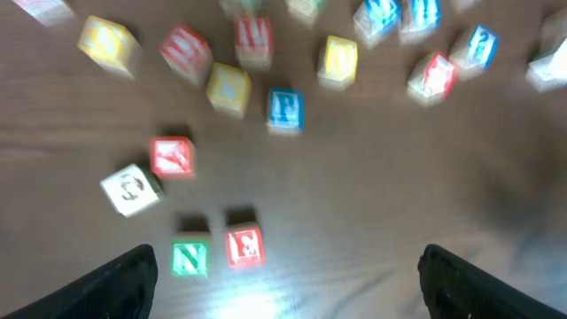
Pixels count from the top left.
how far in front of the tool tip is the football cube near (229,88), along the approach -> 18 cm
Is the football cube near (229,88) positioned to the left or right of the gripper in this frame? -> Left
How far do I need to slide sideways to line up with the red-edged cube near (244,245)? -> Left: 3 cm
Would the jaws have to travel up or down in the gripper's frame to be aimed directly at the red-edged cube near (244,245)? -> Down
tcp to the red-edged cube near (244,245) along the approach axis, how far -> 12 cm
